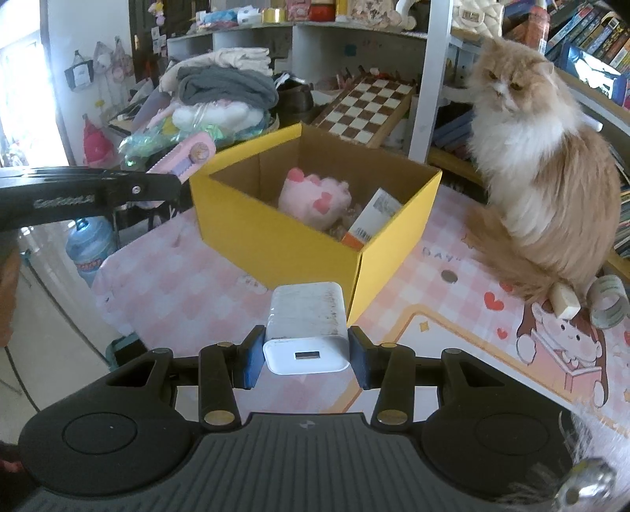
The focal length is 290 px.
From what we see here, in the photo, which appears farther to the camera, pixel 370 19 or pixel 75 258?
pixel 75 258

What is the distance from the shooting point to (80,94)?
1.475 metres

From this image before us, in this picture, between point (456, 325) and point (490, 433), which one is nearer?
point (490, 433)

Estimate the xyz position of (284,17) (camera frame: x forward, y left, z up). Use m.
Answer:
(0.626, 0.057, 0.698)

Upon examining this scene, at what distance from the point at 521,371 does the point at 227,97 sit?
671mm

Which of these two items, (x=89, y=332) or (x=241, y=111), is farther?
(x=89, y=332)

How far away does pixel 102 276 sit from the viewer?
344 millimetres

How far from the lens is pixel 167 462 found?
4.0 cm

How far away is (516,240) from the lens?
0.344 m

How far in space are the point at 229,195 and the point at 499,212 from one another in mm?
391

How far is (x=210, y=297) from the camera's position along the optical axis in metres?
0.331

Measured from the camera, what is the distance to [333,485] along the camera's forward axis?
3.8cm

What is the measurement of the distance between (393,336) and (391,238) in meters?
0.108

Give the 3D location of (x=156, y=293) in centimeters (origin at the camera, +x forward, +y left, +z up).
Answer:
(33.1, 18.3, -3.9)

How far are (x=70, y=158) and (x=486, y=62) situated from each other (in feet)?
8.695

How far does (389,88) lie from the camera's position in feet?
1.874

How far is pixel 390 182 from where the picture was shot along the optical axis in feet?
1.279

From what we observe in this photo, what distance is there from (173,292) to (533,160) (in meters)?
0.509

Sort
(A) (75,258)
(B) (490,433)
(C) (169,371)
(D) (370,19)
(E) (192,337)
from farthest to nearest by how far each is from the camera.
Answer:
(A) (75,258)
(D) (370,19)
(E) (192,337)
(C) (169,371)
(B) (490,433)

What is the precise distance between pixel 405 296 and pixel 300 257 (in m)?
0.154

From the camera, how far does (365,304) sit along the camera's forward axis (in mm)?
313

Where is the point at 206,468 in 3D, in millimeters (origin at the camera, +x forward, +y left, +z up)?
(41, 17, -37)

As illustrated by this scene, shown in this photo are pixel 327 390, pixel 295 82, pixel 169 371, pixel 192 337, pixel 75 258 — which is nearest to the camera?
pixel 169 371
